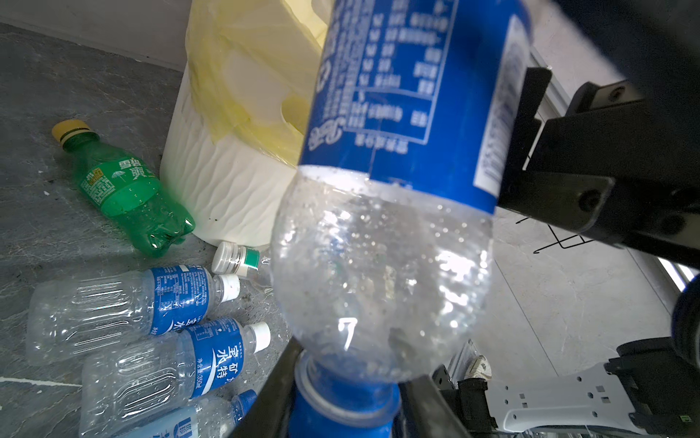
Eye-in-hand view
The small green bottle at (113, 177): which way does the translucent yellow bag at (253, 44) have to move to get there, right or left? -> Left.
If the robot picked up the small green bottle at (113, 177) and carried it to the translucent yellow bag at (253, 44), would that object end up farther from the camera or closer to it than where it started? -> Closer.
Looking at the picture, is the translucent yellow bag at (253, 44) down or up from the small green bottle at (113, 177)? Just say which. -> Up.
